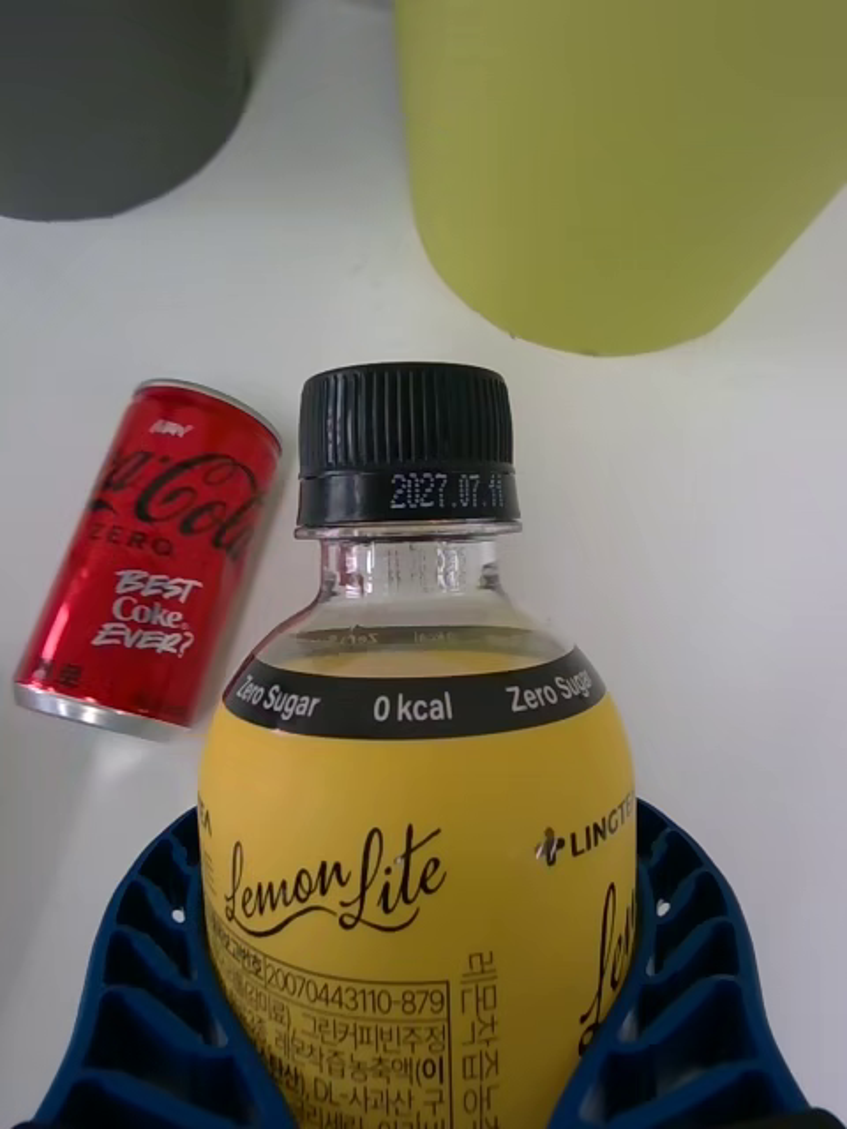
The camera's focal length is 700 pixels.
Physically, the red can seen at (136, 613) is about 10.4 centimeters in length.
